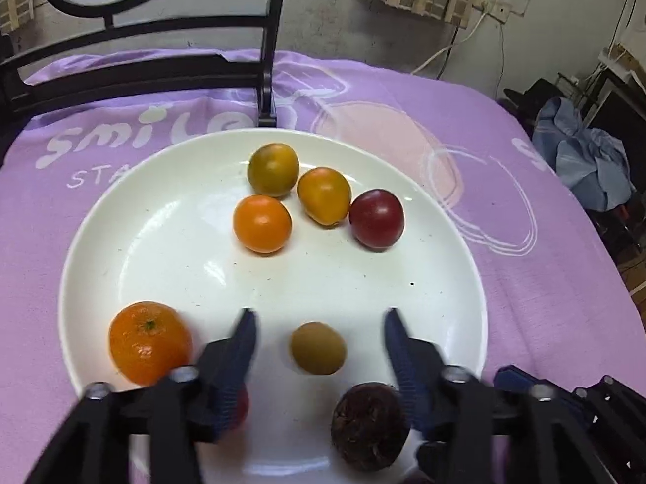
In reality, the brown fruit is 2.9 centimetres wide.
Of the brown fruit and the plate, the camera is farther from the plate.
